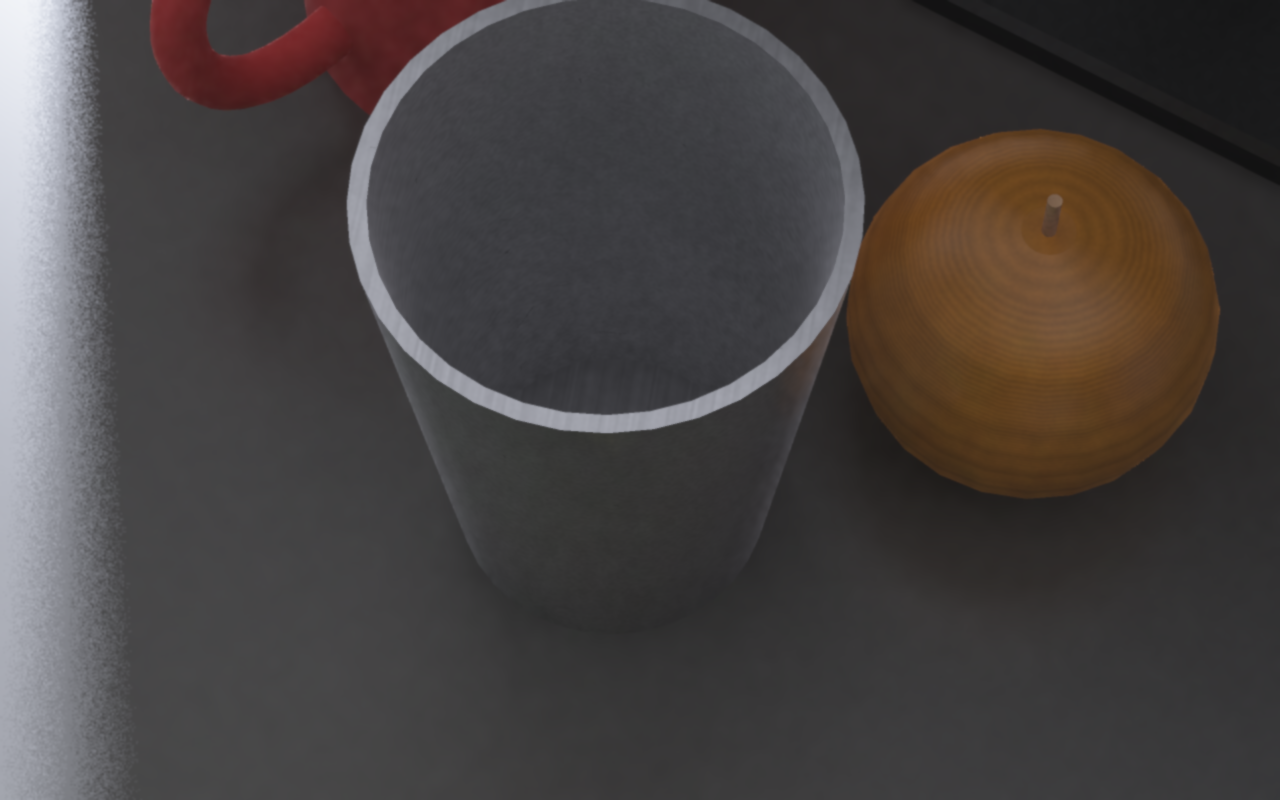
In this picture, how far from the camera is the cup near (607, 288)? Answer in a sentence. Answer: The cup near (607, 288) sits about 62.9 cm away.
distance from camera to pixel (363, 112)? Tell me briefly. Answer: Close to 67.7 cm.
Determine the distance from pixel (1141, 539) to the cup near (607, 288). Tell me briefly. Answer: Looks like 10.6 cm.
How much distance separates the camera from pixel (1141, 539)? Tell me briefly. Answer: Depth: 63.6 cm.
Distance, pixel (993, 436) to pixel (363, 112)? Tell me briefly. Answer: Looks like 14.9 cm.
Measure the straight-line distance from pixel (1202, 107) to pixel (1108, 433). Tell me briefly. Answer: Looks like 9.2 cm.
